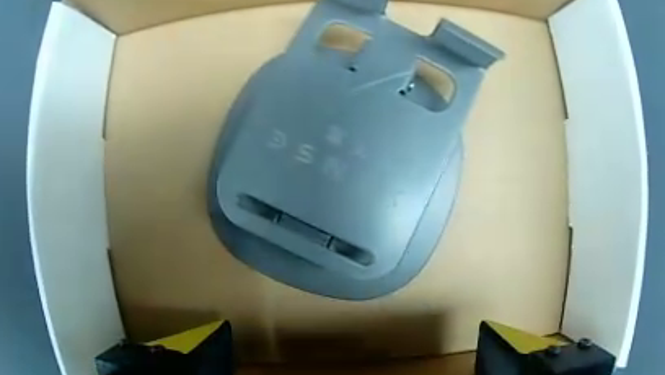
To fit around the phone stand @ 336,189, the fingers should spread 8.4 centimeters.
Measured point to point, the phone stand @ 336,189 and the box @ 80,198 are 9.6 centimeters apart.
